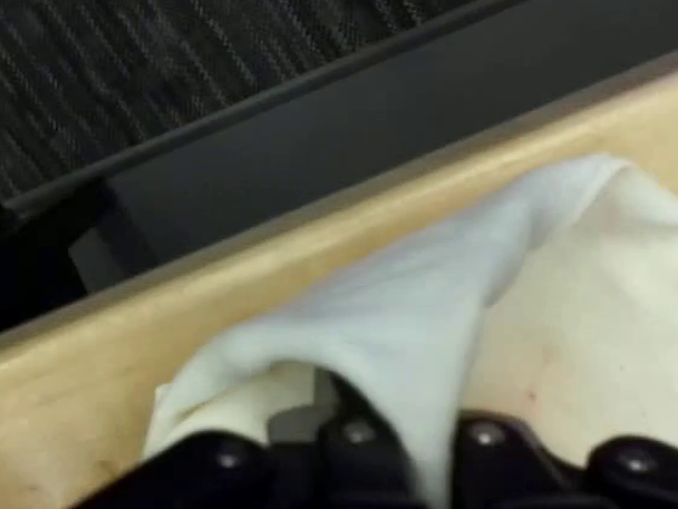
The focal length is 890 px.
From where the picture was taken, point (393,493) is about 4.2 inches away.
From point (29,416) to point (371,122) it is 38.3 inches.
The camera sees point (371,122) at a depth of 47.4 inches.
